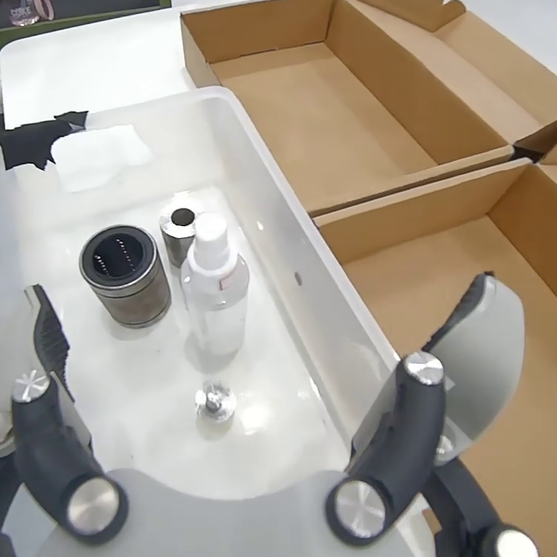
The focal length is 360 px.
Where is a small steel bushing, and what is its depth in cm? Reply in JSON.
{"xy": [178, 234], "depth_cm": 26.6}
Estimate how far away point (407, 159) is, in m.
0.375
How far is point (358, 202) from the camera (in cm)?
26.6
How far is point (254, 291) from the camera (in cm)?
29.8
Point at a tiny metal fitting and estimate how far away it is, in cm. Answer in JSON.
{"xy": [216, 404], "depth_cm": 21.0}
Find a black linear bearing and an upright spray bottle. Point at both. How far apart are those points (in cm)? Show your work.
Black linear bearing: pixel (124, 281), depth ~ 22.3 cm
Upright spray bottle: pixel (216, 291), depth ~ 18.1 cm
Offset in the image plane ~ 6.1 cm
Depth offset = 22.3 - 18.1 = 4.2 cm
Straight-line distance = sqrt(offset in the image plane**2 + depth offset**2) = sqrt(6.1**2 + 4.2**2) = 7.4 cm
